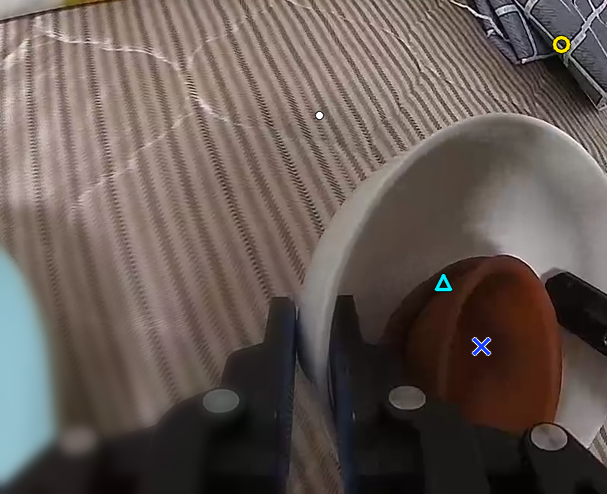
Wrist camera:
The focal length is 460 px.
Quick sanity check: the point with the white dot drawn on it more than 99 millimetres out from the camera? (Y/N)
Y
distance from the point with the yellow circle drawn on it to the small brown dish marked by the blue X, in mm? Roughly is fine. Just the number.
249
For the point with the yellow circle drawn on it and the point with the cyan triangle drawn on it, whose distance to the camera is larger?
point with the yellow circle drawn on it
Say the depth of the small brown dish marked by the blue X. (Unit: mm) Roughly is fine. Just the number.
136
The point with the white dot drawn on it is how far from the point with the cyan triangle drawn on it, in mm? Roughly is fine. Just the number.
129
